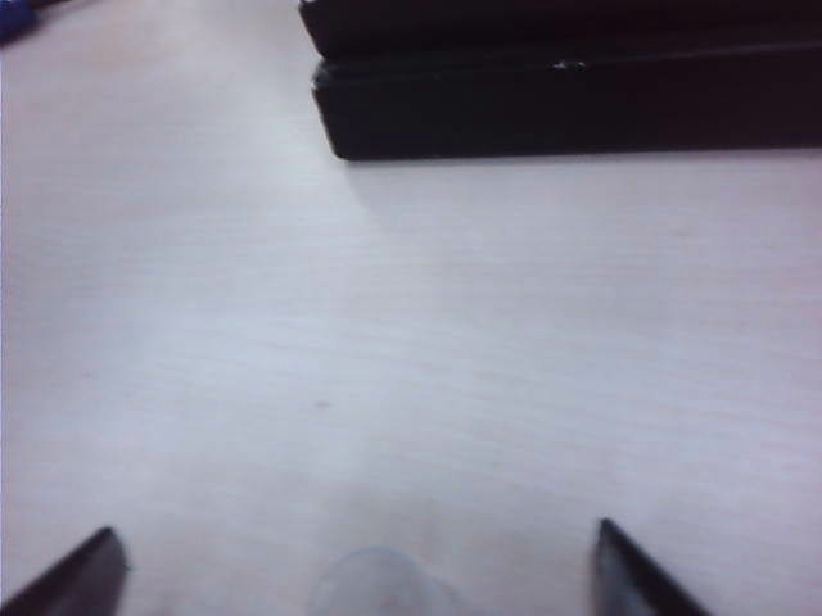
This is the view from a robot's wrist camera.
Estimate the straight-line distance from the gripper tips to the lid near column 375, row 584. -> Distance is 1 inch.
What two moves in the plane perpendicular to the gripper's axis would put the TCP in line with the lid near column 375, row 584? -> It's 0.1 cm right and 2.2 cm down in the gripper's frame.
